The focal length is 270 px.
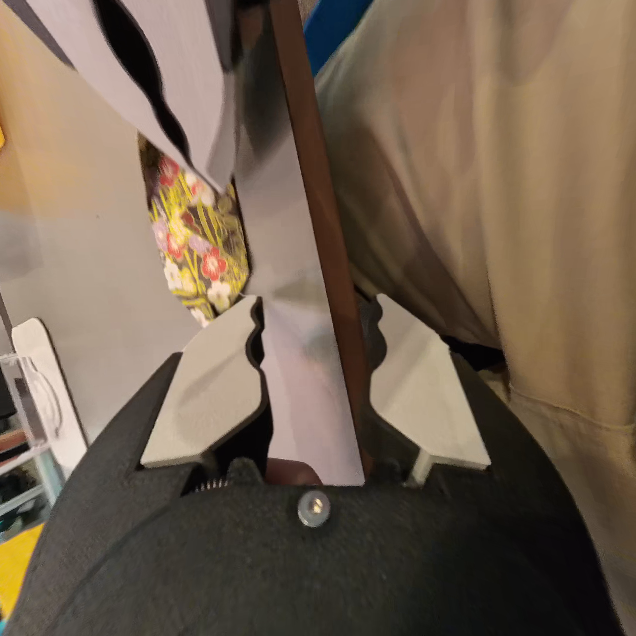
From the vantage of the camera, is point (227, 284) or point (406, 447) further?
point (227, 284)

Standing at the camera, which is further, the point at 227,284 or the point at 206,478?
the point at 227,284

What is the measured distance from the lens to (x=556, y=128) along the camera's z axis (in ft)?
0.310

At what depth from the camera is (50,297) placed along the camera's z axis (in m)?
0.317

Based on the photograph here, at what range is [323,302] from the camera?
5.32 inches

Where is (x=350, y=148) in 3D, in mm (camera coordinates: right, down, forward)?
(19, -97, 157)

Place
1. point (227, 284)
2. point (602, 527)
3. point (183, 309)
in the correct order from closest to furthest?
1. point (602, 527)
2. point (227, 284)
3. point (183, 309)

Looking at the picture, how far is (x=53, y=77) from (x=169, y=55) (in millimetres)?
231

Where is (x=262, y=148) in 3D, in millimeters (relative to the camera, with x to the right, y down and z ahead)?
(-27, -83, 133)

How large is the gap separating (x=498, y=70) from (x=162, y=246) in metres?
0.192

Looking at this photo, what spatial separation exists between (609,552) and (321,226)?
170 mm

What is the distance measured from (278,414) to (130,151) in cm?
20.2

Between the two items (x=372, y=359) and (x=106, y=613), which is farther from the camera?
(x=372, y=359)

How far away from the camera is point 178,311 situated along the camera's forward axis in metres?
0.197

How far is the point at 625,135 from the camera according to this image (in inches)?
3.20

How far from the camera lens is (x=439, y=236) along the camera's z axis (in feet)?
0.463

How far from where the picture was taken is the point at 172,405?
72 millimetres

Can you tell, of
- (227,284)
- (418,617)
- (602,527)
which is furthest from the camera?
(227,284)

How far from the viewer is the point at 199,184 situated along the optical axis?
15.3 centimetres

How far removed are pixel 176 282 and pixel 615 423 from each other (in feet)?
0.726

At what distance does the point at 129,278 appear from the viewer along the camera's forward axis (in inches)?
8.69

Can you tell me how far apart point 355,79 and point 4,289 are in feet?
1.828

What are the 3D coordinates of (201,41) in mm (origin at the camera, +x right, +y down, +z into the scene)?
(-35, -82, 81)
